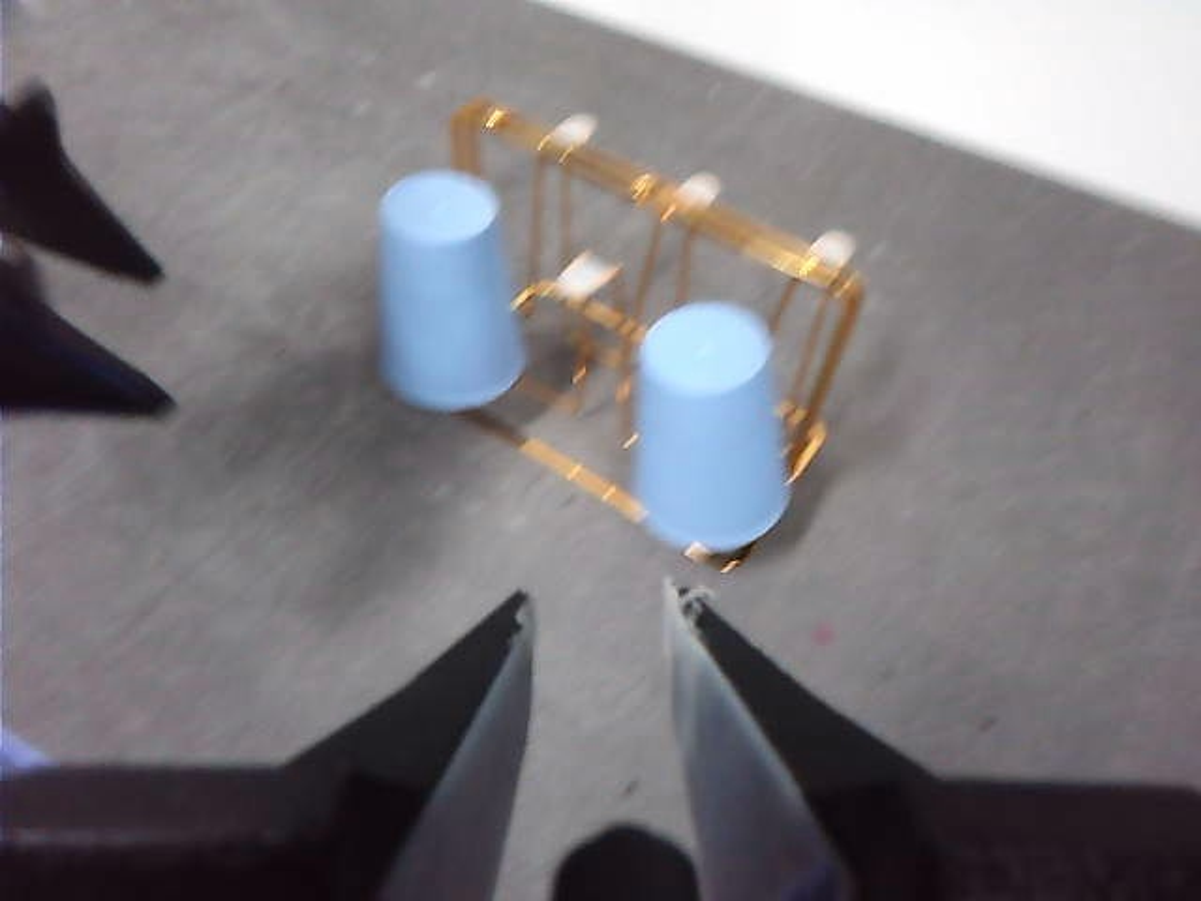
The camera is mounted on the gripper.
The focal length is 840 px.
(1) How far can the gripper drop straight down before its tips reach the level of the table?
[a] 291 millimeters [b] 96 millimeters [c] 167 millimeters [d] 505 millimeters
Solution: a
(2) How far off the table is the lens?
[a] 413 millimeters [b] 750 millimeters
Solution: a
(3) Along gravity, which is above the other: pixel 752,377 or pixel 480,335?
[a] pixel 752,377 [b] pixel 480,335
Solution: a
